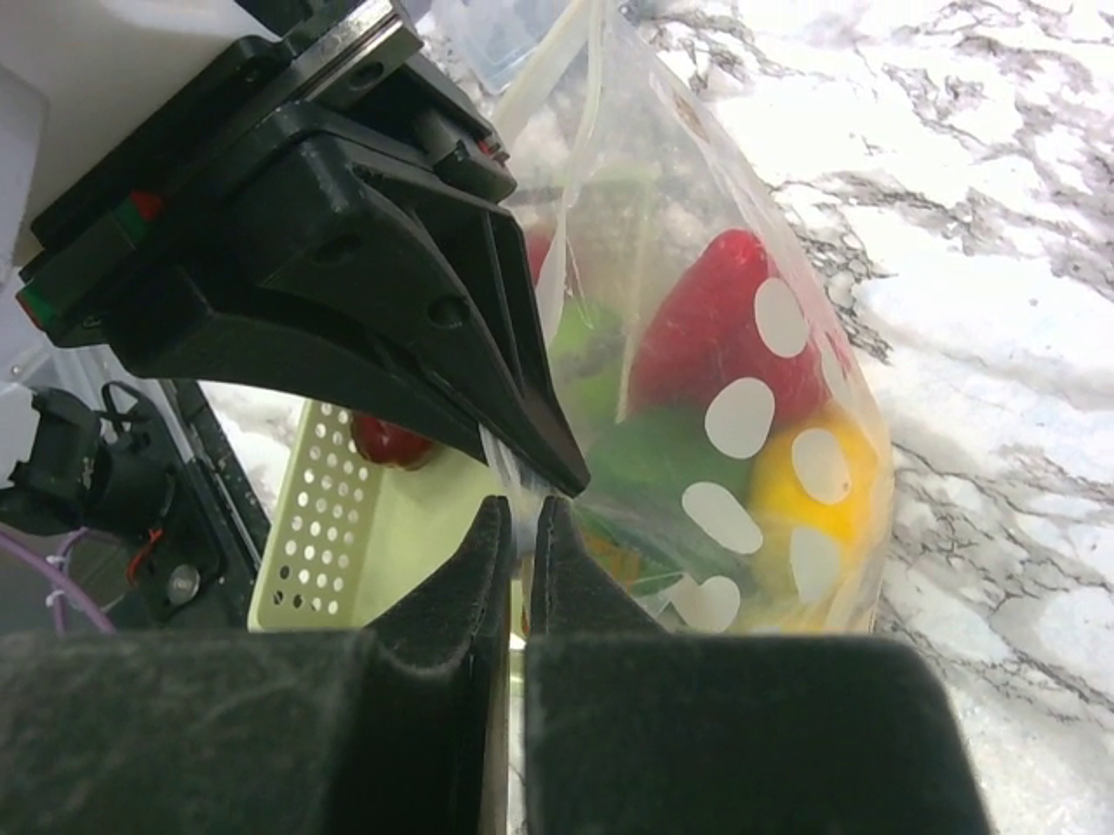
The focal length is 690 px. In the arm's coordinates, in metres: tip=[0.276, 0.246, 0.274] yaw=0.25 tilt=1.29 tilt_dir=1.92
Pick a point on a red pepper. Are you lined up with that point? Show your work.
Red pepper: pixel (389, 444)
Where the gripper would land if lowered vertically: (710, 631)
Offset right in the picture ~ -0.176 m
Offset up in the picture ~ 0.113 m
Picture right, in the arm's axes = (cos(yaw), sin(yaw)) = (cos(0.25), sin(0.25)) = (0.969, 0.247)
Picture up, in the arm's axes = (-sin(yaw), cos(yaw)) = (-0.247, 0.969)
Move = offset right * picture right + offset up * picture up = -0.176 * (0.969, 0.247) + 0.113 * (-0.247, 0.969) = (-0.198, 0.066) m
New position = tip + move = (0.276, 0.246) + (-0.198, 0.066) = (0.078, 0.312) m
Length of the move = sqrt((-0.198)**2 + 0.066**2) = 0.209 m
Lined up (within 0.02 m)? 0.209 >= 0.02, so no
